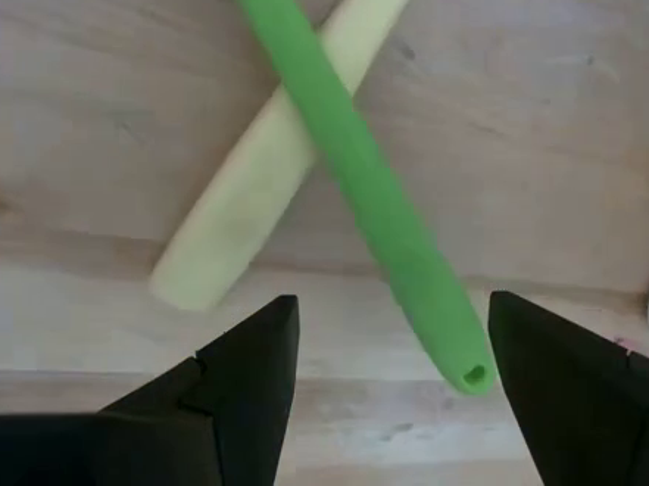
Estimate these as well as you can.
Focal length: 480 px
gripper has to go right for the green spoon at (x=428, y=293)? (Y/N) Y
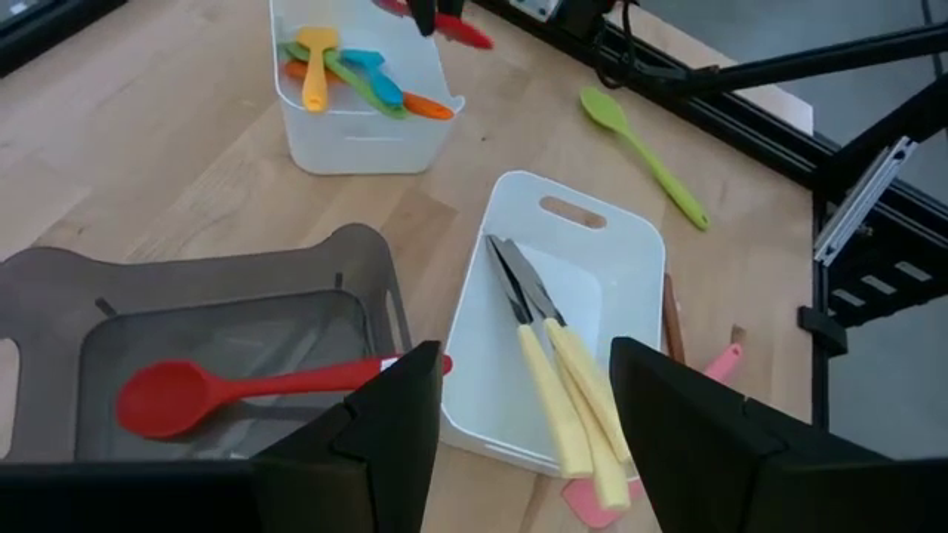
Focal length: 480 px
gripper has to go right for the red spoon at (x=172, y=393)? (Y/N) N
